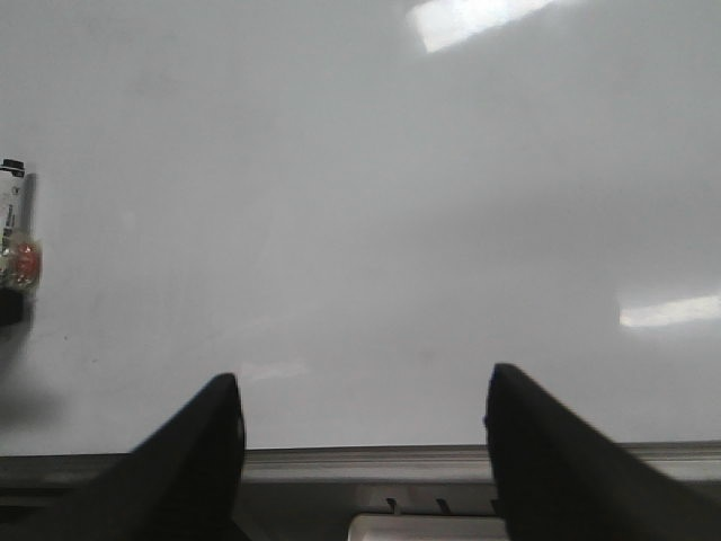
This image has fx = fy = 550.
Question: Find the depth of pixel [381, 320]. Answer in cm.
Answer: 31.6

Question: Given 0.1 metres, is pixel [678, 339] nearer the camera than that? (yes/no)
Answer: no

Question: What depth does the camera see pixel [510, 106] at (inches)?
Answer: 11.5

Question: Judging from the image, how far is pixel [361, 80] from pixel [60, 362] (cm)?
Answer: 29.5

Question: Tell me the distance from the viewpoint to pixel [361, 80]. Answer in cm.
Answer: 32.1

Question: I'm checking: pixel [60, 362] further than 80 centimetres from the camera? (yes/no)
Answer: no

